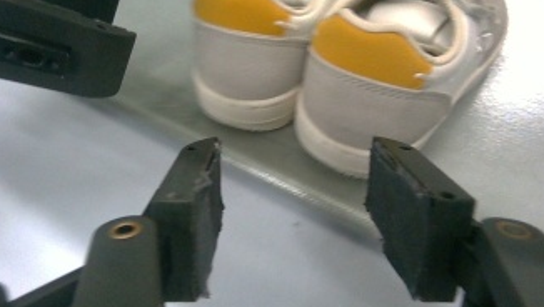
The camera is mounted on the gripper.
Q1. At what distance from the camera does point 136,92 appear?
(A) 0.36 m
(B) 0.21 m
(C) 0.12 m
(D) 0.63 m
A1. (B)

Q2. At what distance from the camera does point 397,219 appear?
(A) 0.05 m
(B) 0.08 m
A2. (B)

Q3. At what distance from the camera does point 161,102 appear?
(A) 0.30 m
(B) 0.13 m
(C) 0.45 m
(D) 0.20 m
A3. (D)

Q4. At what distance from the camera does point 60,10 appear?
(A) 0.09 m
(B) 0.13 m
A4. (A)

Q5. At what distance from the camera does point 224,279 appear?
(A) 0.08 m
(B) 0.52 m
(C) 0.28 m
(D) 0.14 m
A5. (D)

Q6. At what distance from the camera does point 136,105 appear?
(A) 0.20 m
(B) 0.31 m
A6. (A)

